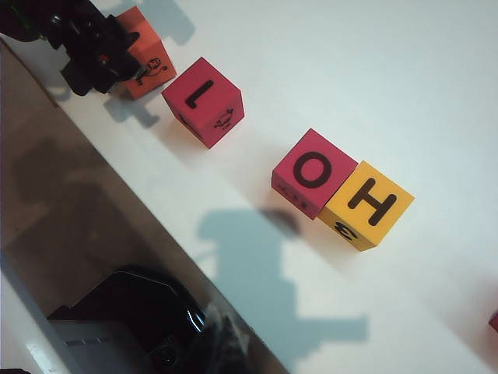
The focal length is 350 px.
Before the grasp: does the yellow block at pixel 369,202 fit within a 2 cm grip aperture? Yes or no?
no
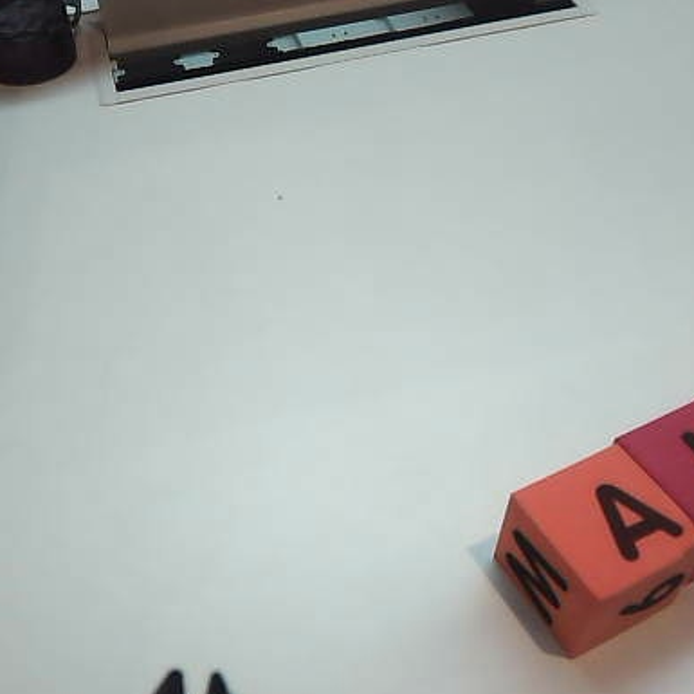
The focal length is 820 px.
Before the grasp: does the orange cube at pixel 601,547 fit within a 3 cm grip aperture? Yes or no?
no
